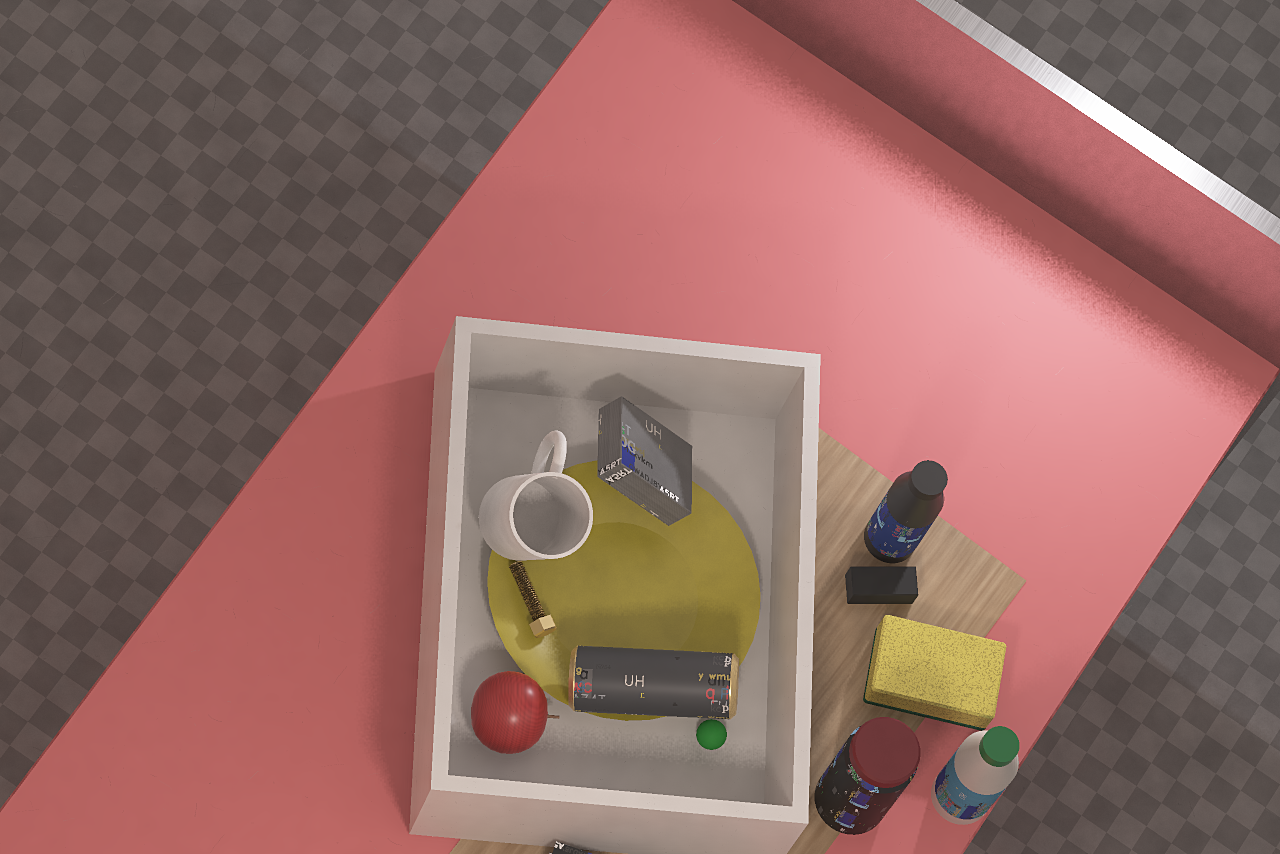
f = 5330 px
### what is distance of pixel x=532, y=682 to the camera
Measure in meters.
4.25 meters

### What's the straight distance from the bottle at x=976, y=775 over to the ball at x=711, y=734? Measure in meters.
0.22 meters

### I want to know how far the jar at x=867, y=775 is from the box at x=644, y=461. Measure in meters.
0.32 meters

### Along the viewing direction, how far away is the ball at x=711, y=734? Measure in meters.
4.30 meters

